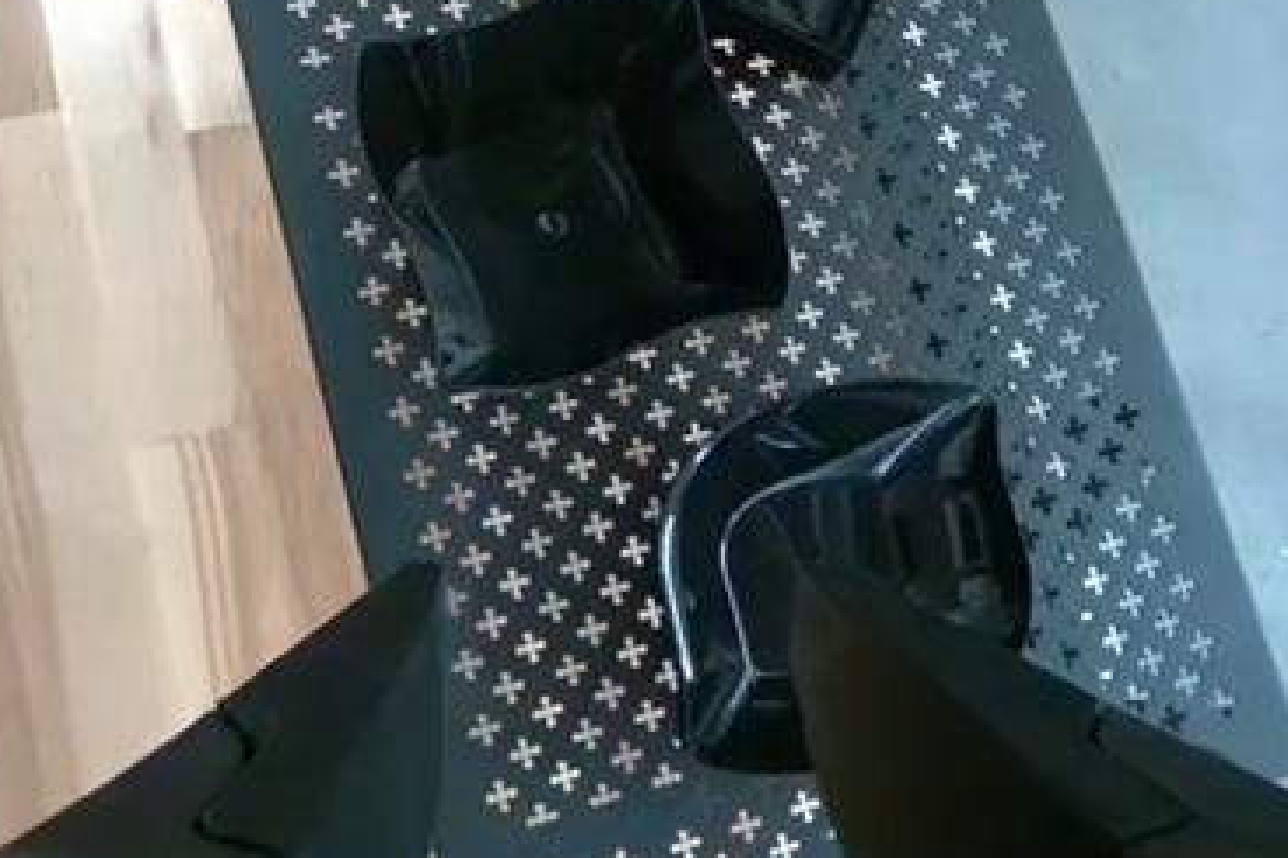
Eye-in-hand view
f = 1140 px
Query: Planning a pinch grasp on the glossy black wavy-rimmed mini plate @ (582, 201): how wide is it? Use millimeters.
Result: It's about 83 millimeters across.
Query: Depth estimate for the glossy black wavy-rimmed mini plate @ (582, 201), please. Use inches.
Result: The glossy black wavy-rimmed mini plate @ (582, 201) sits about 11.6 inches away.
